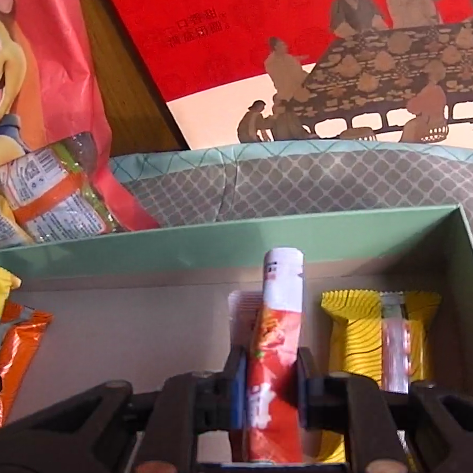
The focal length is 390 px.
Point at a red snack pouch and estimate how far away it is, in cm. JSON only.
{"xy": [274, 435], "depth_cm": 10.5}
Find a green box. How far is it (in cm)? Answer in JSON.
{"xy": [130, 302], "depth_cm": 27.0}
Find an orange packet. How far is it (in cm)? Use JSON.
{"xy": [22, 326], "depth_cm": 25.8}
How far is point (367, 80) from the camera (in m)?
0.27
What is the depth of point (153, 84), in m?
0.28
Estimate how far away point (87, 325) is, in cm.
26.6
